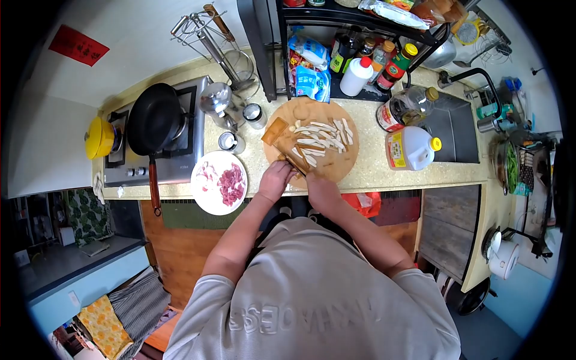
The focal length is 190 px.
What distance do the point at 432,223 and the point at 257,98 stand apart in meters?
1.618

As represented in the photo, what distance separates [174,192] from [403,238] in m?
1.911

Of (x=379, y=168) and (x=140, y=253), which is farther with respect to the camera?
(x=140, y=253)

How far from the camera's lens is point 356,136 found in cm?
59.7

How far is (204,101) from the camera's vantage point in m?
0.460

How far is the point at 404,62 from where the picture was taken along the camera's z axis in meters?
0.354

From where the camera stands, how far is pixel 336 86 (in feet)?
1.892

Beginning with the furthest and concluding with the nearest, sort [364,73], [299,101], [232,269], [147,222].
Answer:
1. [147,222]
2. [299,101]
3. [364,73]
4. [232,269]

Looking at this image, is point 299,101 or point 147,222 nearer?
point 299,101

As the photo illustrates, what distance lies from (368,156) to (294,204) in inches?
34.93

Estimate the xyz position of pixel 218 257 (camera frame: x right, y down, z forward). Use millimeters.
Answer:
(-152, 160, 373)

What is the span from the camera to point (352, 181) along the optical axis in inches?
24.76

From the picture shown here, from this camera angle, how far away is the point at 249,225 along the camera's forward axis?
0.474m

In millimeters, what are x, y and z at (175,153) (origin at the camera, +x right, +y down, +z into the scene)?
(-462, -137, 660)

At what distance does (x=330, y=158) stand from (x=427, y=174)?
1.482 feet

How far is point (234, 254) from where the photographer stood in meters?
0.403

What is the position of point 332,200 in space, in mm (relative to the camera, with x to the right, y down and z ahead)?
(120, 37, 472)

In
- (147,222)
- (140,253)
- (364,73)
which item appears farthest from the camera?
(147,222)

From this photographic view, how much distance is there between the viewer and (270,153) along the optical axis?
624mm

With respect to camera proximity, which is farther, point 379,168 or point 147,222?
point 147,222

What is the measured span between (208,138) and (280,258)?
1.734 feet

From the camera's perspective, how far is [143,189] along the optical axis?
69.5cm

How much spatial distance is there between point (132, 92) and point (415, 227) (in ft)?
7.937
